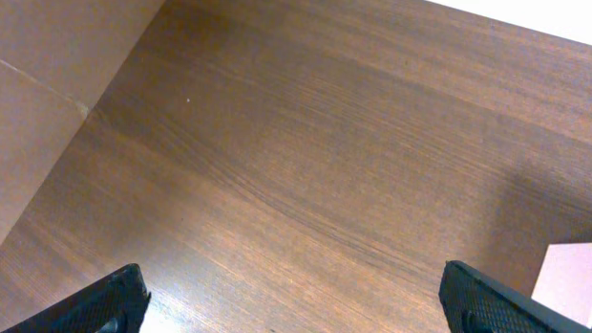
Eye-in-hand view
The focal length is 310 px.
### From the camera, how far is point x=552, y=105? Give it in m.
0.433 metres from the camera.

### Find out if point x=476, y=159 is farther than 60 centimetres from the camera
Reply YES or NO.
NO

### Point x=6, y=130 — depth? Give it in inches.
Roughly 18.5 inches from the viewpoint.

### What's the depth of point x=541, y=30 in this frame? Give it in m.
I'd say 0.464 metres.

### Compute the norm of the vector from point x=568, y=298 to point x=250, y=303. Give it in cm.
They're about 36.3 centimetres apart.

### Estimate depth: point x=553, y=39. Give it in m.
The depth is 0.459 metres.

